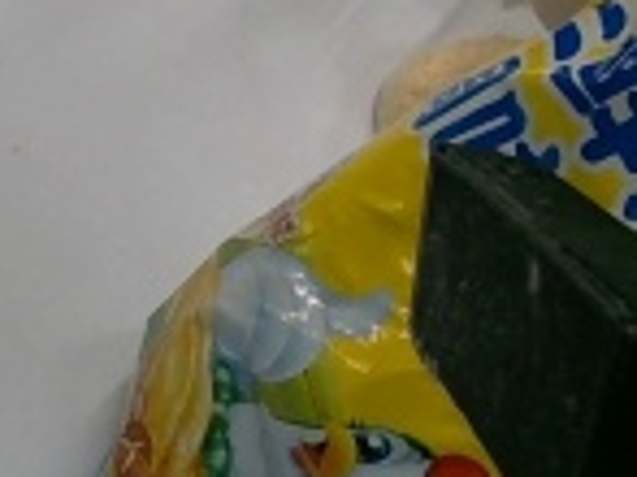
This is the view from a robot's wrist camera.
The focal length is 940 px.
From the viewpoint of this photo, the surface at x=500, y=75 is 0.17m away.
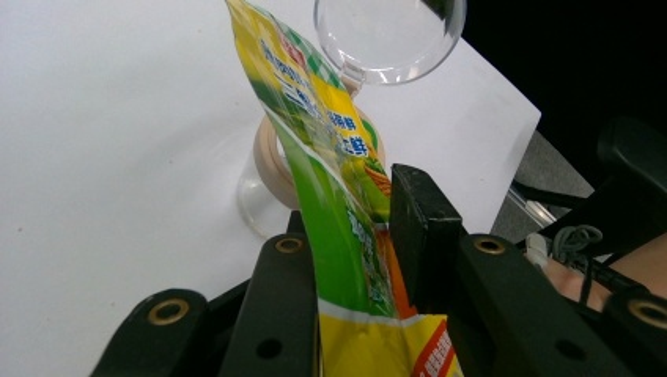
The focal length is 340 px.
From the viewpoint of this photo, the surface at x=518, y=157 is 0.41m away.
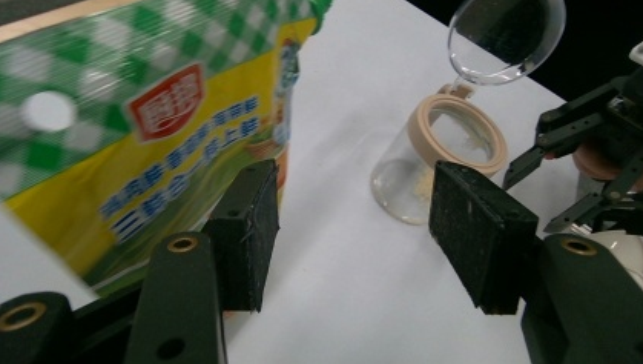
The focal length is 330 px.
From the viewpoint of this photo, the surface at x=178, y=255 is 0.07m away.
